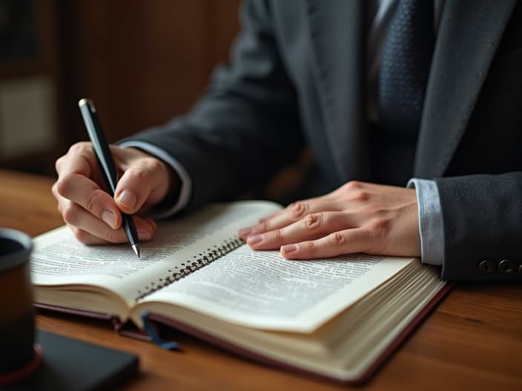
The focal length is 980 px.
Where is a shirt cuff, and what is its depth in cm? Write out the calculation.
Position in the image: (429, 221)
Opposite edges: (423, 179), (435, 264)
Size in the image = sqrt((435 - 423)^2 + (264 - 179)^2) = 86 px
Actual size: about 7.1 cm
Depth = focal length * actual size / size in the image = 980 * 7.1 / 86 = 80.9 cm
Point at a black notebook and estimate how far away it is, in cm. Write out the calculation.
Position in the image: (77, 366)
Opposite edges: (6, 388), (136, 364)
Size in the image = sqrt((136 - 6)^2 + (388 - 364)^2) = 132 px
Actual size: about 8.9 cm
Depth = focal length * actual size / size in the image = 980 * 8.9 / 132 = 66.1 cm
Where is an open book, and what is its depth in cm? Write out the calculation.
Position in the image: (244, 290)
Opposite edges: (33, 261), (425, 314)
Size in the image = sqrt((425 - 33)^2 + (314 - 261)^2) = 396 px
Actual size: about 29.7 cm
Depth = focal length * actual size / size in the image = 980 * 29.7 / 396 = 73.5 cm
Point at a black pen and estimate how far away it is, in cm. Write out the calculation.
Position in the image: (106, 164)
Opposite edges: (84, 98), (139, 256)
Size in the image = sqrt((139 - 84)^2 + (256 - 98)^2) = 167 px
Actual size: about 15.1 cm
Depth = focal length * actual size / size in the image = 980 * 15.1 / 167 = 88.6 cm
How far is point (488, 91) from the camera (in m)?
0.953
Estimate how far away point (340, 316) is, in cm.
69.9
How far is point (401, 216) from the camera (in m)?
0.832
